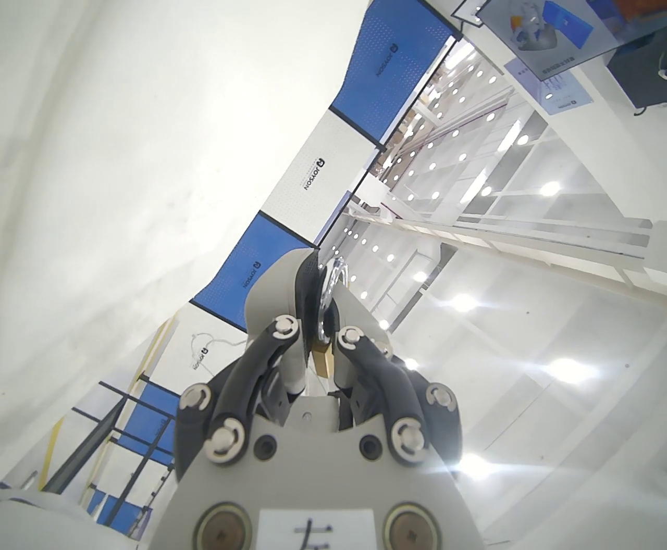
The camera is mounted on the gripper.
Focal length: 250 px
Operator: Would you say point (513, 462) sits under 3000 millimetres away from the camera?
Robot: no
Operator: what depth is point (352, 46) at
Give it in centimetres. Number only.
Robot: 40.2
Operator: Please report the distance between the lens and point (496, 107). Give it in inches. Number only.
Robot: 321.5
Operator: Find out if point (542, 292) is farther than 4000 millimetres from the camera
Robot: yes
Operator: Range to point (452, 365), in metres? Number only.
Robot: 7.188
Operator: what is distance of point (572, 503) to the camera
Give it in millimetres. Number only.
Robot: 4207
